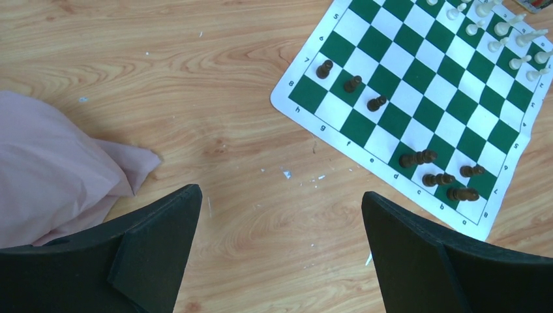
Question: Looking at the image, is the board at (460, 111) situated on the gripper's left or right?
Answer: Right

Question: How far ahead of your fingertips is the board, counting only the way the gripper faces, in centimetres?
Answer: 22.0 centimeters

Question: hey which is nearer the gripper tips, the dark pawn at (425, 156) or the pink cloth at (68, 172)?
Answer: The pink cloth

